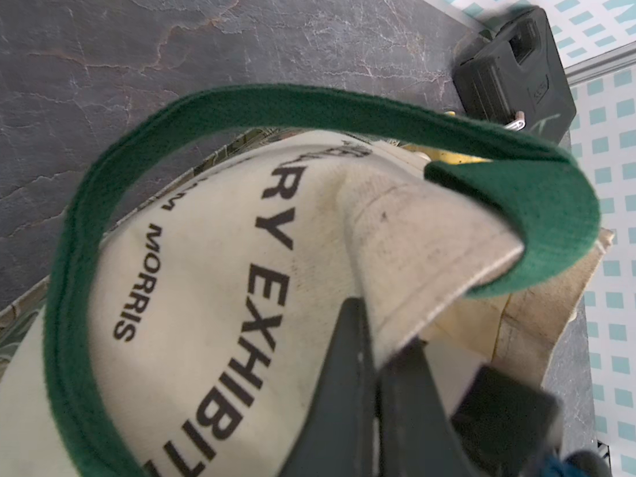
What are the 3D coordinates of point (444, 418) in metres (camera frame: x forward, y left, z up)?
(0.065, -0.021, -0.028)

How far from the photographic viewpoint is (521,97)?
0.538m

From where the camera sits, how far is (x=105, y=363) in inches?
4.75

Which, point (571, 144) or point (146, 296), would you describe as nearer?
point (146, 296)

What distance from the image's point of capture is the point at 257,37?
1.120 feet

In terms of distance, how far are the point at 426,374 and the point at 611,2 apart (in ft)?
2.410

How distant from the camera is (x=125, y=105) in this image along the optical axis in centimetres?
27.4

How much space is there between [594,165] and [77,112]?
2.868 feet

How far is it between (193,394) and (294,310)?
3.8 cm

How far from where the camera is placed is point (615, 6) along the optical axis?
0.573m

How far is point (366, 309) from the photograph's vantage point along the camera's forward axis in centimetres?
8.6

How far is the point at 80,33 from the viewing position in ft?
0.850

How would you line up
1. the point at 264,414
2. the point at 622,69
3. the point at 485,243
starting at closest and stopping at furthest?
1. the point at 485,243
2. the point at 264,414
3. the point at 622,69

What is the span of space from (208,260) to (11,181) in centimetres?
19.2

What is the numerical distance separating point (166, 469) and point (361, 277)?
74mm

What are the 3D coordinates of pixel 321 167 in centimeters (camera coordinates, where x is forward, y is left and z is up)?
(11.9, -0.1, 2.0)

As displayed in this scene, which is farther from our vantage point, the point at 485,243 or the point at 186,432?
the point at 186,432

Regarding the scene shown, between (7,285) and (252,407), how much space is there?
0.209 m

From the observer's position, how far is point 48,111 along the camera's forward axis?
0.248 m

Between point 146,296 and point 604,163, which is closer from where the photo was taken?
point 146,296

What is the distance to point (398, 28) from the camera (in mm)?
460

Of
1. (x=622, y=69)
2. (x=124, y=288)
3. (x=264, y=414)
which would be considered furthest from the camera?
(x=622, y=69)

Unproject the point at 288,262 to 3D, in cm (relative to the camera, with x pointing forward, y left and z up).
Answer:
(11.3, 0.8, -0.7)
